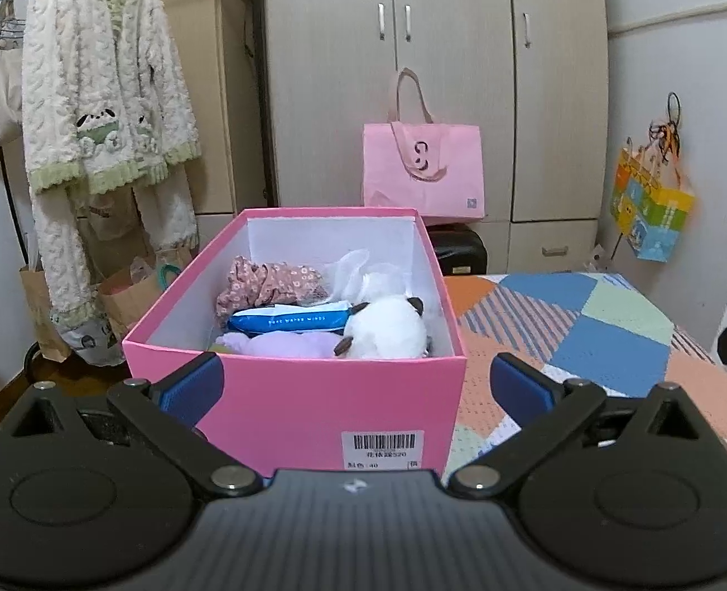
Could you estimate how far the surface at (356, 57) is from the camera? Maybe 39.3 inches.
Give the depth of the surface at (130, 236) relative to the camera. Around 50.1 inches.
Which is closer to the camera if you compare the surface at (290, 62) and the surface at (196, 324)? The nearer one is the surface at (196, 324).
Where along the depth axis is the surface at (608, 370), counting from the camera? Estimated at 14.3 inches.
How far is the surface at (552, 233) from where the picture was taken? Somewhere near 50.0 inches.
